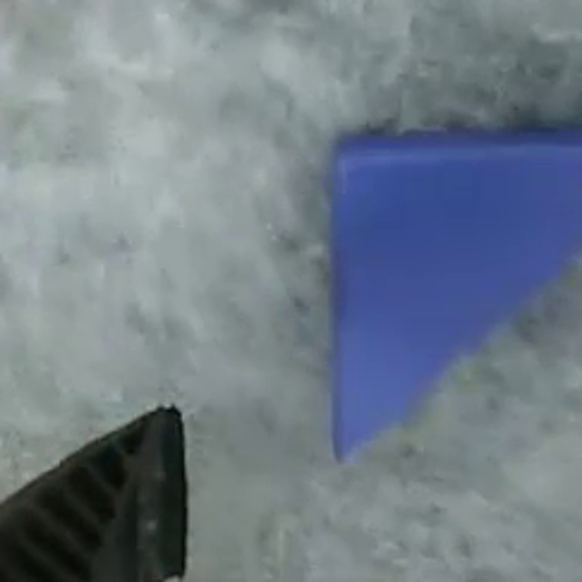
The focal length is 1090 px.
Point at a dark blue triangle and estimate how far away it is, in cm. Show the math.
Pixel: (468, 255)
Opposite edges: (371, 132), (522, 302)
Span in the image = √((522 − 371)² + (302 − 132)²) = 227 px
Physical span ≈ 3.2 cm
Distance = focal length × physical span ÷ span in the image = 1090 × 3.2 ÷ 227 = 15.4 cm
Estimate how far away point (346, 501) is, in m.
0.18
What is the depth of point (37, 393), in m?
0.17
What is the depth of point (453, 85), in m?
0.15
